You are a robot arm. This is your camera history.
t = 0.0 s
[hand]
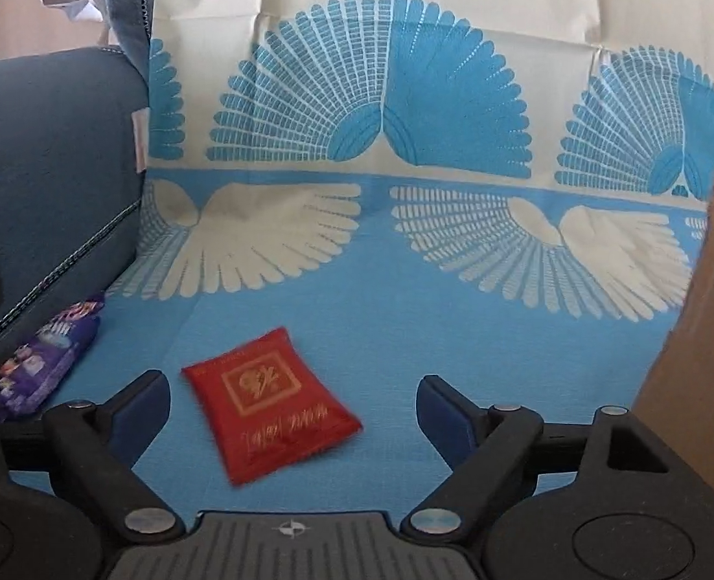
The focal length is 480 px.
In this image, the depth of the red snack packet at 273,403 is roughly 194 millimeters.
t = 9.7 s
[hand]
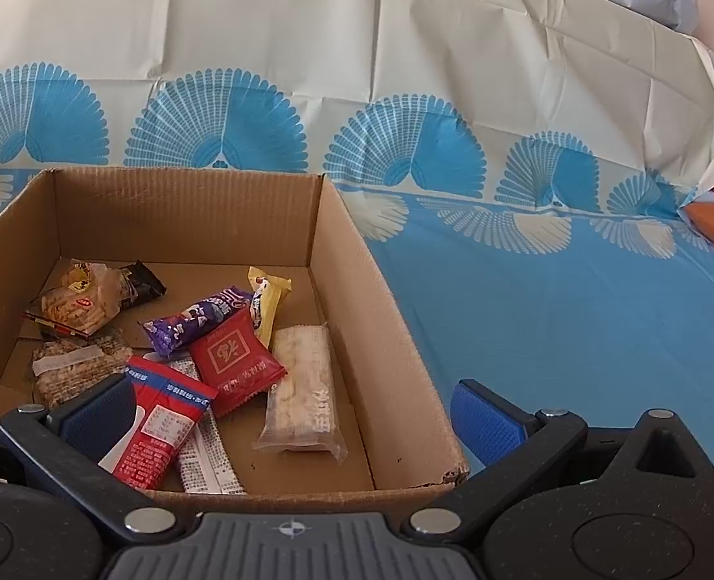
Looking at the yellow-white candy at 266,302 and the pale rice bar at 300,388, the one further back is the yellow-white candy.
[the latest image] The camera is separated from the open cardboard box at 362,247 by 336 millimeters.
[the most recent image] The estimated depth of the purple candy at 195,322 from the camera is 348 millimeters.
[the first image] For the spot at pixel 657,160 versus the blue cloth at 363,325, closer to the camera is the blue cloth at 363,325.
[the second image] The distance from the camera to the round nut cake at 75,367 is 284 millimeters.
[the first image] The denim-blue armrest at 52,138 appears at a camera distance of 235 millimeters.
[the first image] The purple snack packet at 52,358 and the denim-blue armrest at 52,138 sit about 133 millimeters from each other.
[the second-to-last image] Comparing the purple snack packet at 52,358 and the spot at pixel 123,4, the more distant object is the spot at pixel 123,4.
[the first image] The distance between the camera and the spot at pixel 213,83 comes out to 364 millimeters.
